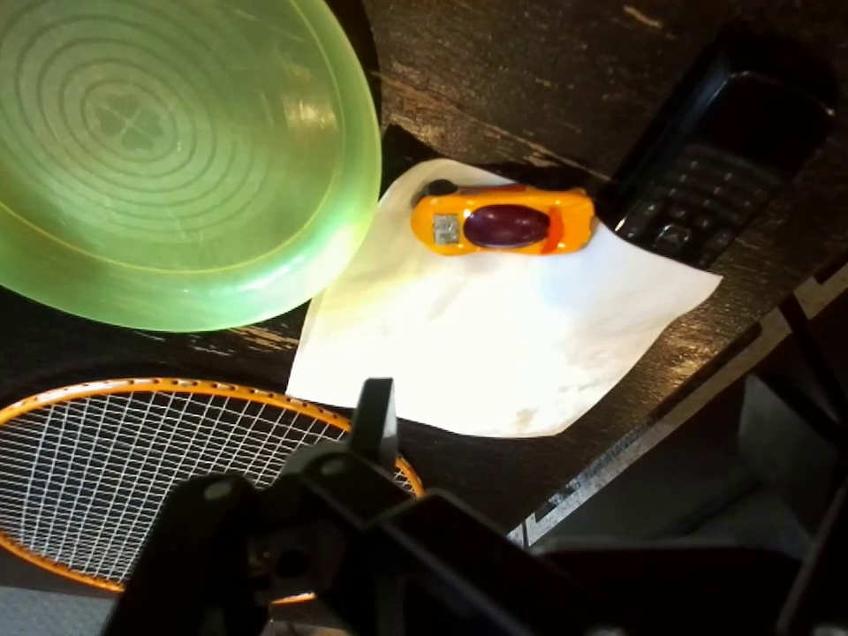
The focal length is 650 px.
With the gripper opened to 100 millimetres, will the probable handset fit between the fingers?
yep
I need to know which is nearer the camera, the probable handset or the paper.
probable handset
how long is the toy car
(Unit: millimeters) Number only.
74
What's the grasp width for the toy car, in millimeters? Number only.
27
